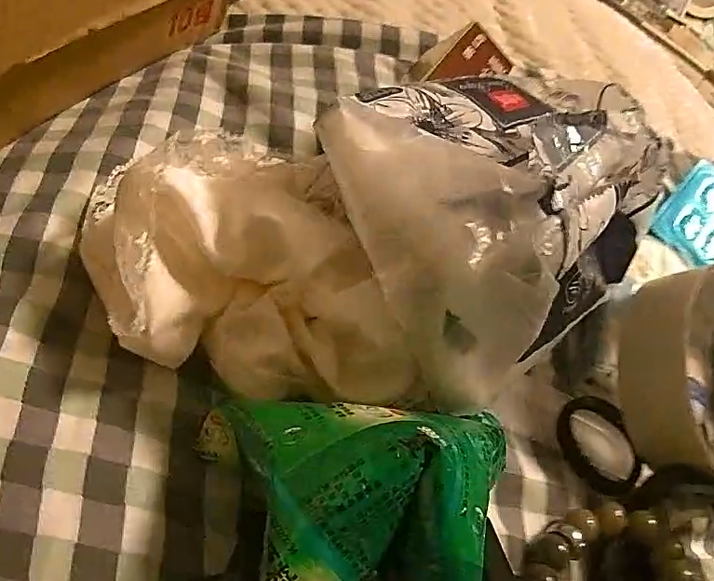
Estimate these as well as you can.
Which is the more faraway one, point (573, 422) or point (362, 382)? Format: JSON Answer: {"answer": "point (573, 422)"}
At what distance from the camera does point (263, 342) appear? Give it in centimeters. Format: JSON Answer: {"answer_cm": 12.3}
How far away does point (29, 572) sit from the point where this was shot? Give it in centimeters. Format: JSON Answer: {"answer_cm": 8.7}
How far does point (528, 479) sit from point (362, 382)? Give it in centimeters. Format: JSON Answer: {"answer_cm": 6.9}
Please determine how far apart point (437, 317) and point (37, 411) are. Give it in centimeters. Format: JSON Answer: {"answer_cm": 8.9}
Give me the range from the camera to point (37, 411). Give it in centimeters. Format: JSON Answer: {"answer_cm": 11.1}
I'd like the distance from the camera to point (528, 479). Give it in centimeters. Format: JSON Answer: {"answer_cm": 15.5}
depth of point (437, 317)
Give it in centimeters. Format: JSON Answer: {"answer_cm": 11.5}
